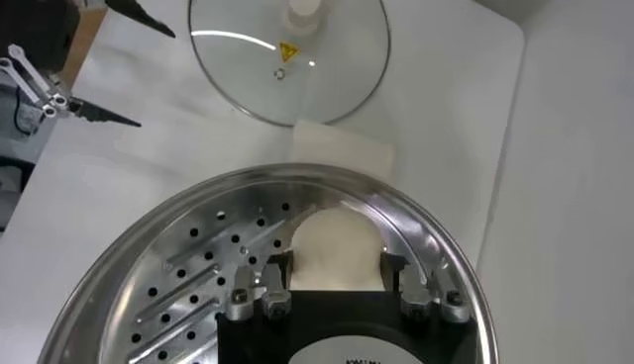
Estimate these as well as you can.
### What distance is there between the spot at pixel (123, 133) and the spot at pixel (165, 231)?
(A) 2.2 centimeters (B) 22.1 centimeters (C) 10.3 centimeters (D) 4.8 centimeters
B

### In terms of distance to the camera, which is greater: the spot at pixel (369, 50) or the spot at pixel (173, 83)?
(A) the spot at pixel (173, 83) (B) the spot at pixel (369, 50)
B

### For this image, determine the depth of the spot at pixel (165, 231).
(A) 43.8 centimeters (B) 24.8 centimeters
B

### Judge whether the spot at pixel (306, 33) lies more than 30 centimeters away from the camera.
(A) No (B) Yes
B

